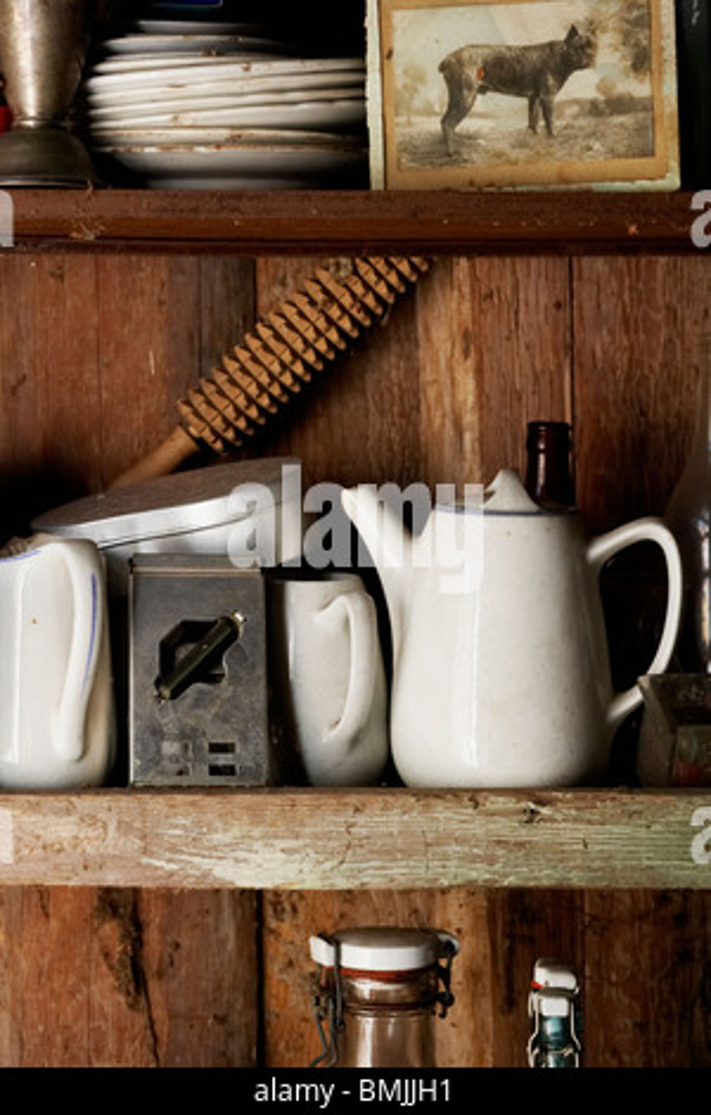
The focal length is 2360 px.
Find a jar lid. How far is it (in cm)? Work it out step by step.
Position in the image: (382, 947)
Edges: (311, 950), (458, 947)
Apparent span = √((458 - 311)² + (950 - 947)²) = 147 px
Physical span ≈ 9.6 cm
Depth = focal length × physical span / apparent span = 2360 × 9.6 / 147 = 154.1 cm
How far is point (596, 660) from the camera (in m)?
1.60
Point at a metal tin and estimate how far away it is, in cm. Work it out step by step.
Position in the image: (200, 674)
Edges: (188, 556), (209, 784)
Apparent span = √((209 - 188)² + (784 - 556)²) = 229 px
Physical span ≈ 15.3 cm
Depth = focal length × physical span / apparent span = 2360 × 15.3 / 229 = 157.7 cm
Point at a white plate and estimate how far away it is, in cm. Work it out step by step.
Position in the image: (242, 117)
Edges: (88, 119), (363, 115)
Apparent span = √((363 - 88)² + (119 - 115)²) = 275 px
Physical span ≈ 19.3 cm
Depth = focal length × physical span / apparent span = 2360 × 19.3 / 275 = 165.6 cm
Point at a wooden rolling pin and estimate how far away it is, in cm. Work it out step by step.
Position in the image: (280, 359)
Edges: (112, 487), (420, 257)
Apparent span = √((420 - 112)² + (487 - 257)²) = 384 px
Physical span ≈ 28.7 cm
Depth = focal length × physical span / apparent span = 2360 × 28.7 / 384 = 176.4 cm
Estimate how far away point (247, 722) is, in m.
1.58
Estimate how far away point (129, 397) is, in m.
1.84
